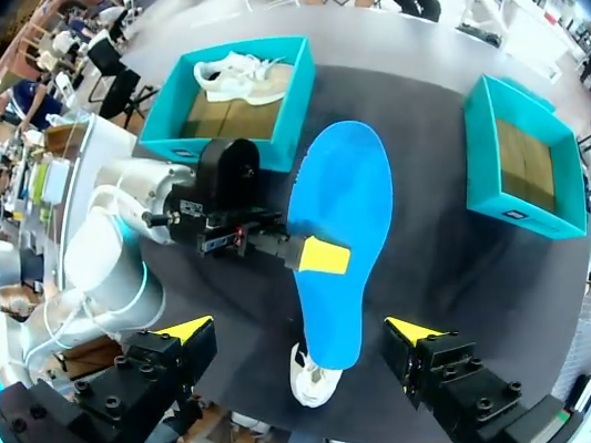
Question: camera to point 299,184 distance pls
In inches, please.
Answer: 7.9 in

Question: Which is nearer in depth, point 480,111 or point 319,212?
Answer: point 319,212

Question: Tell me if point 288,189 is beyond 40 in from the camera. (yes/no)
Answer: no

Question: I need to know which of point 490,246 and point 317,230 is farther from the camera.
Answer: point 490,246

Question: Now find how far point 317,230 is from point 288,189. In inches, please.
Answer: 12.8 in

